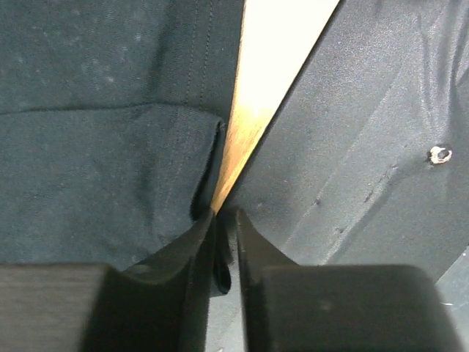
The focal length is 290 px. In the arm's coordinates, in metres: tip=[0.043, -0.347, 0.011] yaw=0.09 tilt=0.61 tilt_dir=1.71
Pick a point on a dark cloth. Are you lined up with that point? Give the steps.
Dark cloth: pixel (116, 87)
Spot straight below the gripper: (225, 209)
Offset right in the image ≈ -0.050 m
Offset up in the image ≈ 0.062 m
Image right, in the arm's axes = (cos(yaw), sin(yaw)) = (cos(0.09), sin(0.09)) = (0.996, 0.090)
Image up, in the arm's axes = (-sin(yaw), cos(yaw)) = (-0.090, 0.996)
Move = offset right × image right + offset up × image up = -0.050 × (0.996, 0.090) + 0.062 × (-0.090, 0.996) = (-0.055, 0.057) m
New position = tip + move = (0.043, -0.347) + (-0.055, 0.057) = (-0.012, -0.290) m
Length of the move = √((-0.055)² + 0.057²) = 0.079 m
Lined up (within 0.02 m)? 0.079 ≥ 0.02, so no
